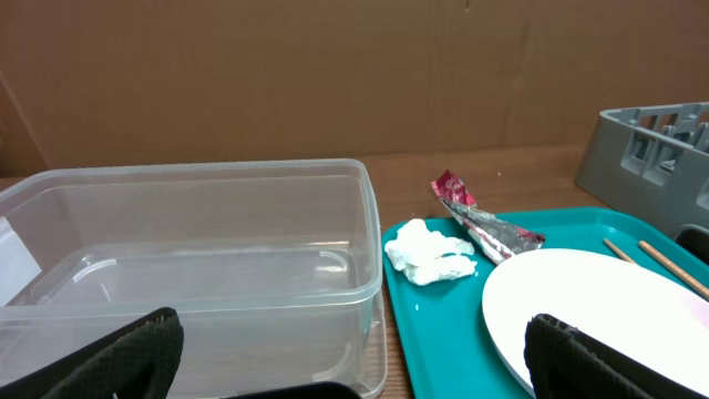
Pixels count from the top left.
Could you work out how far sideways the hand needs to shift to line up with the teal tray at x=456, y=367? [inches] Use signs: + is left. Answer: -3.0
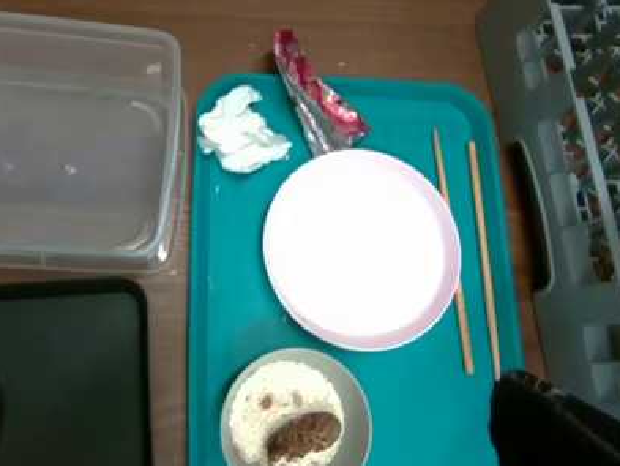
Could you work out how far sideways the hand needs to shift to line up with the teal tray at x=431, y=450? [inches] Positive means left. Answer: -6.4
